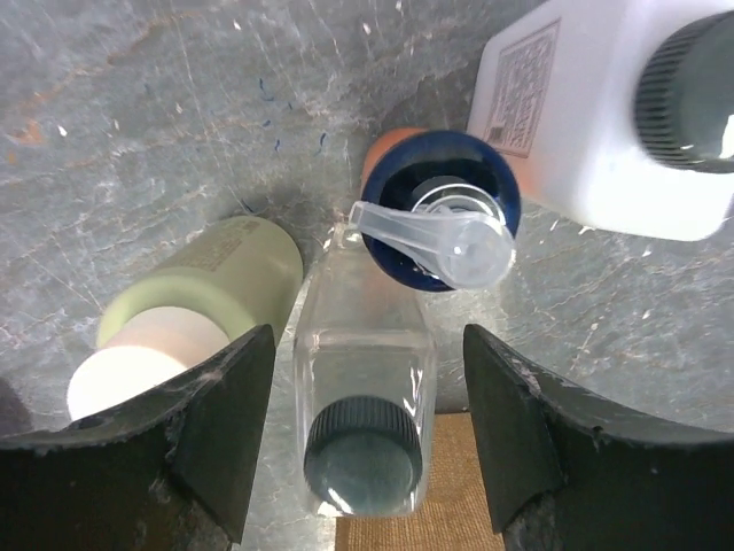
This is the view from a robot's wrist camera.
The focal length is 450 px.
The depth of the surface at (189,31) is 0.249 m.
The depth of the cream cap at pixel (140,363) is 0.142 m.
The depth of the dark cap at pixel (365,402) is 0.129 m.
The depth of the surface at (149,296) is 0.169 m.
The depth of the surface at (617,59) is 0.112 m.
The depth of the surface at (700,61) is 0.096 m.
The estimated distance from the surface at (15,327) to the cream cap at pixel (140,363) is 0.239 m.
